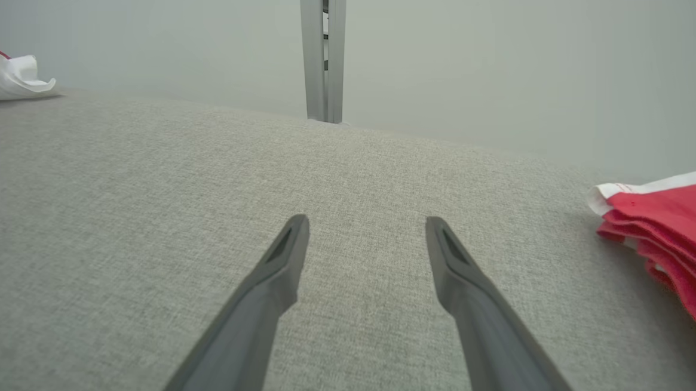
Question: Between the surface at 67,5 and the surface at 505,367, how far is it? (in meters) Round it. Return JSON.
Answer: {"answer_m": 0.94}

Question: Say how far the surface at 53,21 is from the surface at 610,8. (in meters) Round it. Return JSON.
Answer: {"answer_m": 1.08}

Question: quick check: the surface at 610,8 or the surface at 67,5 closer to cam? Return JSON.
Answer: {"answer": "surface at 610,8"}

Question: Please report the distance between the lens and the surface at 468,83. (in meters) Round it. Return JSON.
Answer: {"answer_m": 0.52}

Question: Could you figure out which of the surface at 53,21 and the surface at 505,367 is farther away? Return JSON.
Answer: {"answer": "surface at 53,21"}

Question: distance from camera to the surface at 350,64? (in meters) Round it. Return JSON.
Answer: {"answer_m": 0.55}

